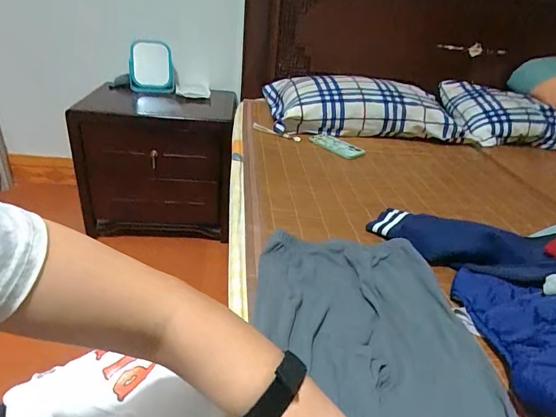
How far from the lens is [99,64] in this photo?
4.713 feet

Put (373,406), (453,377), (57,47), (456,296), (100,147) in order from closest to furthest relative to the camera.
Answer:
1. (373,406)
2. (453,377)
3. (456,296)
4. (100,147)
5. (57,47)

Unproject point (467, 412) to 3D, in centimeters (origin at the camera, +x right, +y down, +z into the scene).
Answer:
(19.8, 21.4, 40.0)

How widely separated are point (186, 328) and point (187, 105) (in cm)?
121.9

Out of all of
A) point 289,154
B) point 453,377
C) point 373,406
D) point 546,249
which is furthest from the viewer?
point 289,154

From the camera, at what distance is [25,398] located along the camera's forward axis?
0.441m

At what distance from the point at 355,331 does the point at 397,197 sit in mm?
622

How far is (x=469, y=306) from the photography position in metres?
0.546

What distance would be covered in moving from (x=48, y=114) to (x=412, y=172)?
1438mm

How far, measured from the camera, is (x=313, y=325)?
481 millimetres

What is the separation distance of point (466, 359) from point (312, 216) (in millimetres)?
367

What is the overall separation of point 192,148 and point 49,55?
2.622 feet

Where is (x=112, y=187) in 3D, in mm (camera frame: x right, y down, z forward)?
(-563, -70, 1300)

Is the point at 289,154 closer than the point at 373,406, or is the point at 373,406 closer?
the point at 373,406

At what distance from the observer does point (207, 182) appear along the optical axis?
1.287 meters

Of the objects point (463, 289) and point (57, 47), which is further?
point (57, 47)

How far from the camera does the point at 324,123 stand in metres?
1.142

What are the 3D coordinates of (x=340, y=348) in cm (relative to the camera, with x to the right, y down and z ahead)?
(7.3, 16.4, 44.8)

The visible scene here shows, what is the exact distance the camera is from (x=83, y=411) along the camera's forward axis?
1.380ft

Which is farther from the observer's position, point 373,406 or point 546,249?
point 546,249

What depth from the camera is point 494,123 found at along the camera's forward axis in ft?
4.200

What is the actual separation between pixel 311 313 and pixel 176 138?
35.23 inches

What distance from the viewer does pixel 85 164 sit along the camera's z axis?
1235 millimetres
